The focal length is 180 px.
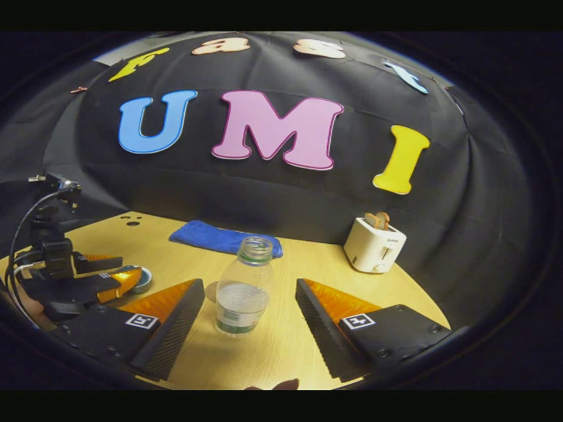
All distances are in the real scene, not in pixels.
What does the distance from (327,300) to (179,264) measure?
1.326 ft

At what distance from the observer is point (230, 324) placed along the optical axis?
17.9 centimetres

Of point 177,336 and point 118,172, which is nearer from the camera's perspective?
point 177,336

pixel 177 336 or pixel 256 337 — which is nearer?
pixel 177 336

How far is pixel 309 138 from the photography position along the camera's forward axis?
0.504 meters

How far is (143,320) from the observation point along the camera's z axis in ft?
0.161

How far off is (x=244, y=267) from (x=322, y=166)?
473 mm

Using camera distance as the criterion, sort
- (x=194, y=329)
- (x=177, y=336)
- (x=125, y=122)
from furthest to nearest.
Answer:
(x=125, y=122)
(x=194, y=329)
(x=177, y=336)

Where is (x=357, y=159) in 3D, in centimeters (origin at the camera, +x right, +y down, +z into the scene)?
(26.4, -20.1, 53.0)

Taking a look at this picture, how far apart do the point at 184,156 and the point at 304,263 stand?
559 mm

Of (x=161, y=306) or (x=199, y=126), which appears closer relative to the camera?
(x=161, y=306)

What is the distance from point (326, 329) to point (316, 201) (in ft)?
1.812

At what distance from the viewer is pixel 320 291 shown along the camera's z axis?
11.8 centimetres

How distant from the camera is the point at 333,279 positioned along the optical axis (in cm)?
45.1

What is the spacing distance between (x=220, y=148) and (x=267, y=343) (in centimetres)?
58.3

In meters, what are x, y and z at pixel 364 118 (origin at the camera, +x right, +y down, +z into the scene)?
(0.303, -0.362, 0.454)

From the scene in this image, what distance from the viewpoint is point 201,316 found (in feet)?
0.750

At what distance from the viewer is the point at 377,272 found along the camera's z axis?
499mm

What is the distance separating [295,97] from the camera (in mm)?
437

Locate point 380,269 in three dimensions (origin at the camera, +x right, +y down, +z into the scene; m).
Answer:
(0.348, 0.208, 0.493)

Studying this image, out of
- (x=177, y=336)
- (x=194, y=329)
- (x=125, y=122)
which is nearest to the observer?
(x=177, y=336)

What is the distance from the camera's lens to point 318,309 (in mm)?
92

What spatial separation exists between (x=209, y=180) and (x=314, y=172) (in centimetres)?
34.8
